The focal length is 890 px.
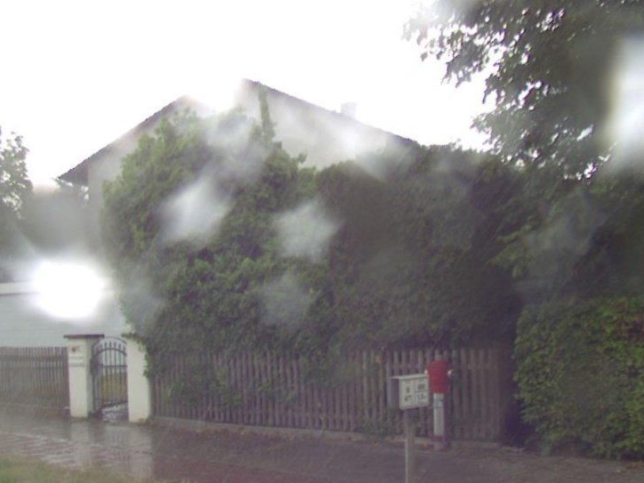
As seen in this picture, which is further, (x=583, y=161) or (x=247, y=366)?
(x=247, y=366)

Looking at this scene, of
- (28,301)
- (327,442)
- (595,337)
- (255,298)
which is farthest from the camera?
(28,301)

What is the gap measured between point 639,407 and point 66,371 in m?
9.18

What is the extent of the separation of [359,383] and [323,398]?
56 centimetres

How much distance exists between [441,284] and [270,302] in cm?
244

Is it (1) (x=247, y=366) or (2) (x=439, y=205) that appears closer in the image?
(2) (x=439, y=205)

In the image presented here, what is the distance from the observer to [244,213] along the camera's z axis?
12716mm

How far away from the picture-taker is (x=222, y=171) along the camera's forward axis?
12755 mm

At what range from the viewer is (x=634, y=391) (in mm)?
8646

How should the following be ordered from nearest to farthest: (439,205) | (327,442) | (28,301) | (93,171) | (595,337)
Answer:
1. (595,337)
2. (439,205)
3. (327,442)
4. (28,301)
5. (93,171)

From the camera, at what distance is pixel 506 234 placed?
35.8 ft

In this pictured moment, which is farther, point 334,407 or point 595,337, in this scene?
point 334,407

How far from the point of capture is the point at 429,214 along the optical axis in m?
9.98

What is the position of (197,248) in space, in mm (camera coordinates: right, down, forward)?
(-1781, 103, 12492)

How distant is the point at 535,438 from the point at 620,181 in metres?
2.78

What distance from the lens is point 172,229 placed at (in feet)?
42.0

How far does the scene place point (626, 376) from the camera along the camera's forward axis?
8.68 meters

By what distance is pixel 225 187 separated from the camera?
13150 mm

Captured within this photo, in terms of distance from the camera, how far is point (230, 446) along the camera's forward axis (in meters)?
11.3

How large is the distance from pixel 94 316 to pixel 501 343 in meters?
17.6

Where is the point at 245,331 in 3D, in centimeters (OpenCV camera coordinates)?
(-102, 116, 1172)

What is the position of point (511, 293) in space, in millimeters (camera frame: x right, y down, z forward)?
(2209, 617, 10702)

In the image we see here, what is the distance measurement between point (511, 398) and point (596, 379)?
1.21m
